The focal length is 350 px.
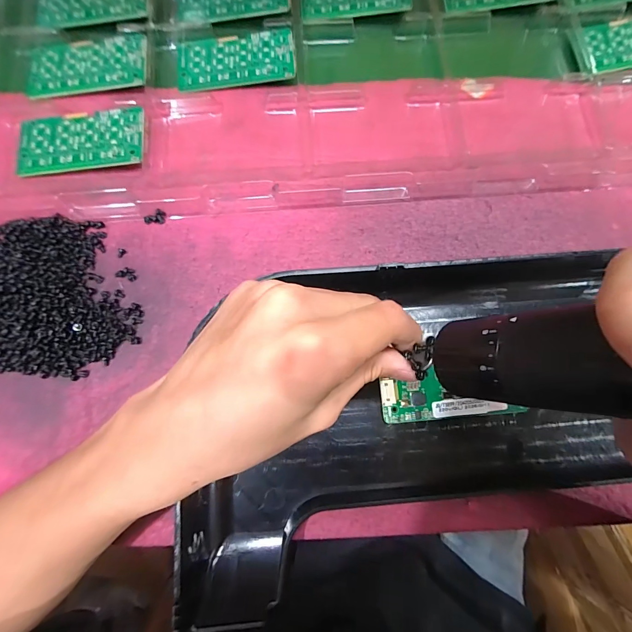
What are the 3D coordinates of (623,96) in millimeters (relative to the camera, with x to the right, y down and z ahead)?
(257, -184, 293)

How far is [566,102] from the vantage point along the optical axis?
288 mm

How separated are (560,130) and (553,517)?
29.1 centimetres

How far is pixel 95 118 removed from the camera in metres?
0.265

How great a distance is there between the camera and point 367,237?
0.261 metres

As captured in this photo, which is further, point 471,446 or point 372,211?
point 372,211

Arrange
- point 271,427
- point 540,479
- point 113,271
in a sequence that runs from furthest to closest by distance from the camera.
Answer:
point 113,271
point 540,479
point 271,427

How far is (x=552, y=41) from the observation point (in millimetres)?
308

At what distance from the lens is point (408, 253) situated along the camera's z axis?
26.0 cm

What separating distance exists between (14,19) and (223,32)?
0.568 ft

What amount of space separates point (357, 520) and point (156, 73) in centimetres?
36.0

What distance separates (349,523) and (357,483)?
2.4 cm

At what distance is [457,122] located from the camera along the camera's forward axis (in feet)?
0.924

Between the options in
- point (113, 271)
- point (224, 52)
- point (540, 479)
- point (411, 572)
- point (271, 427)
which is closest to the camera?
point (271, 427)

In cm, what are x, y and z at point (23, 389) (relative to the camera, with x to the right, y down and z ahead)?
(-19.4, 4.9, 23.2)

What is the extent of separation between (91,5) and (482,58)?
1.106 ft

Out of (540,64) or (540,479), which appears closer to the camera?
(540,479)

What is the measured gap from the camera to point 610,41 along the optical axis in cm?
30.0

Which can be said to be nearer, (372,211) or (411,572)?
(372,211)

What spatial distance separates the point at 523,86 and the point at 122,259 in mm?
350

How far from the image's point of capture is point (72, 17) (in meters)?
0.288

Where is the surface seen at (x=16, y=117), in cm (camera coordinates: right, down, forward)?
(-22.9, -15.2, 26.7)

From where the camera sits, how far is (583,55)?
299 millimetres
